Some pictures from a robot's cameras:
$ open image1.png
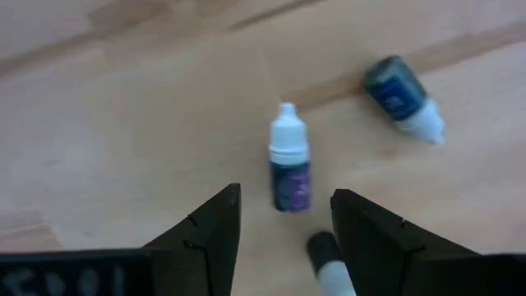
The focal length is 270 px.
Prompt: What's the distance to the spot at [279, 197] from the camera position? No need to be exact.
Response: 121 mm

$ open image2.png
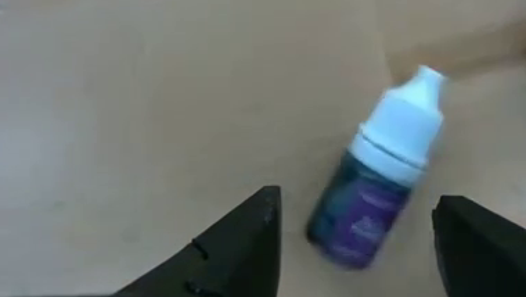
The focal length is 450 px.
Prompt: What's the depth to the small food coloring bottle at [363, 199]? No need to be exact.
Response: 100 mm

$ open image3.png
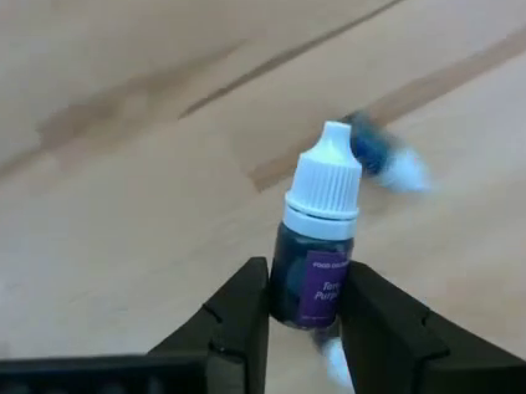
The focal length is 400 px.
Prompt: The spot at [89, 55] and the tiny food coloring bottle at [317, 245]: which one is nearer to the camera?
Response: the tiny food coloring bottle at [317, 245]

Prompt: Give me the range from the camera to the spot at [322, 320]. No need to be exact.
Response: 93 mm

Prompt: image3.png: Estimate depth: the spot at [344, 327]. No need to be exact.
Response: 97 mm

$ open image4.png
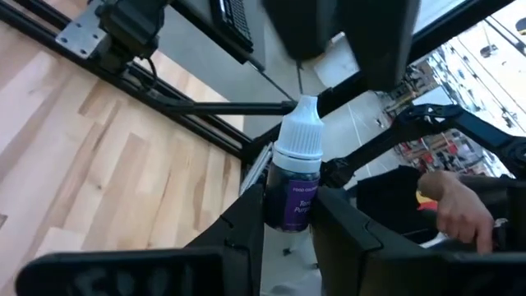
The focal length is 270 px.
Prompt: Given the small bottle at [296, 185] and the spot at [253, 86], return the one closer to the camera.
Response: the small bottle at [296, 185]

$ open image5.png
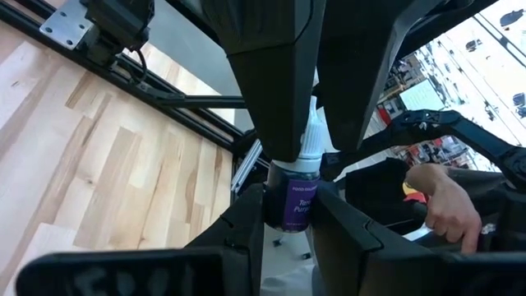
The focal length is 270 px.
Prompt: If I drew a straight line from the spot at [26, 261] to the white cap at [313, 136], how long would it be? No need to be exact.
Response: 401 mm

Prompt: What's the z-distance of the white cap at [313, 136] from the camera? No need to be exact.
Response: 89 mm

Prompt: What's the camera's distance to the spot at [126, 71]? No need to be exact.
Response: 532 mm

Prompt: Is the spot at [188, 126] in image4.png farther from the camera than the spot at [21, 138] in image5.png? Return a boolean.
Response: true

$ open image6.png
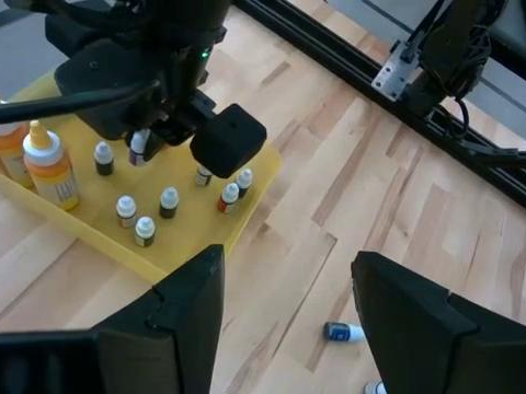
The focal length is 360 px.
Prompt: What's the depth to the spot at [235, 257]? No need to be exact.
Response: 393 mm

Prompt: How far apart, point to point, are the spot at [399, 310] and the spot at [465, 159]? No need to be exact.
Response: 608 mm

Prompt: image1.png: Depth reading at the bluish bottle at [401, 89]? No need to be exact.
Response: 108 mm

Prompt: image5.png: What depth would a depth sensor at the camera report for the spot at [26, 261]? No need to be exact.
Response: 315 mm

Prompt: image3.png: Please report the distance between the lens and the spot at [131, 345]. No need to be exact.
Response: 185 mm

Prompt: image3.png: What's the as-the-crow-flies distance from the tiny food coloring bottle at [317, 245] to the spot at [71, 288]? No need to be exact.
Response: 132 mm

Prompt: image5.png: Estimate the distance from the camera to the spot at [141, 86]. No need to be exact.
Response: 536 mm

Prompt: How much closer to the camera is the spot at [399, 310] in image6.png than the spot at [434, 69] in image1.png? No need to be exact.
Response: 46 mm

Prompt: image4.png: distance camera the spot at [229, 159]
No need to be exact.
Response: 673 mm

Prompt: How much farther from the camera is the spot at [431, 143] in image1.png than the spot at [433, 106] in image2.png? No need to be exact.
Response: 41 mm

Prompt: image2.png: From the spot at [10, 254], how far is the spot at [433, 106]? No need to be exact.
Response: 115 mm

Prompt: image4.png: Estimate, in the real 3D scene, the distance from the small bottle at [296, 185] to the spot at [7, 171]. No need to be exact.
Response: 423 mm

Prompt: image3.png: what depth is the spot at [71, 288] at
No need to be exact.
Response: 175 mm

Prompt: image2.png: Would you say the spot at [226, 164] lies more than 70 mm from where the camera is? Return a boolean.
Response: true

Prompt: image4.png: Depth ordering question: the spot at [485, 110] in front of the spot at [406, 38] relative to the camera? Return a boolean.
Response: false

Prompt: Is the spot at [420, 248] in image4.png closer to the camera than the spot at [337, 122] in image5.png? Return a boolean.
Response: true

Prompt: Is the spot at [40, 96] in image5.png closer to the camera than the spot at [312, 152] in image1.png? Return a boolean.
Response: false

